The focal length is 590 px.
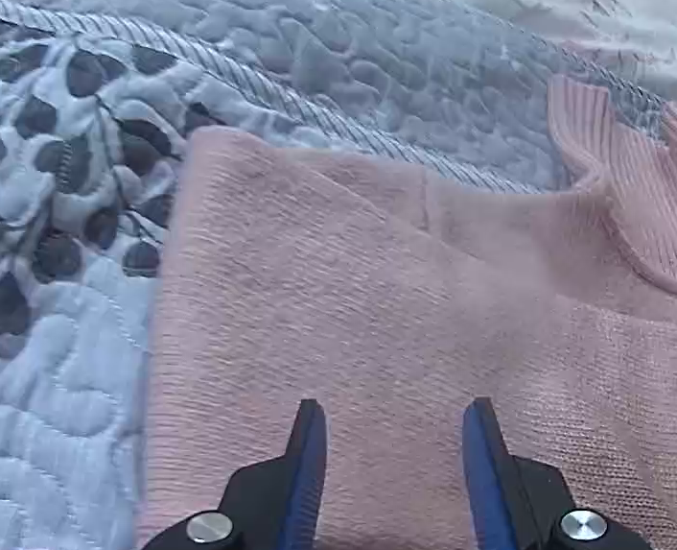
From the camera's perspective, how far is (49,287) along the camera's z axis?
181mm

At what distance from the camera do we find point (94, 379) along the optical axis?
0.170 metres

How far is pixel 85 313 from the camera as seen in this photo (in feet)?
0.596

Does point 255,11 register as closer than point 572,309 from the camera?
No

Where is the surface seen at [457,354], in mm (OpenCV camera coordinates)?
(40, 27, 196)

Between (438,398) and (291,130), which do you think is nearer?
(438,398)

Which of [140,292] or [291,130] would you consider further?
[291,130]

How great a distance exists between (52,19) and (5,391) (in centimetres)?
18.2

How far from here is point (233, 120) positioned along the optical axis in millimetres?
251

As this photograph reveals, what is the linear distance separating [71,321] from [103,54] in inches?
4.88

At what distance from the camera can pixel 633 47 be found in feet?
1.390

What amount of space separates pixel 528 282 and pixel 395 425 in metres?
0.116

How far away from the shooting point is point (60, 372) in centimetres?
16.8

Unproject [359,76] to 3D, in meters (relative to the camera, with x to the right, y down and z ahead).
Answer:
(0.010, -0.104, 0.296)

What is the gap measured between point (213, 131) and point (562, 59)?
286 mm

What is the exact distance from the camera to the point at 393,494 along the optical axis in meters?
0.151

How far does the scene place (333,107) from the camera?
283mm
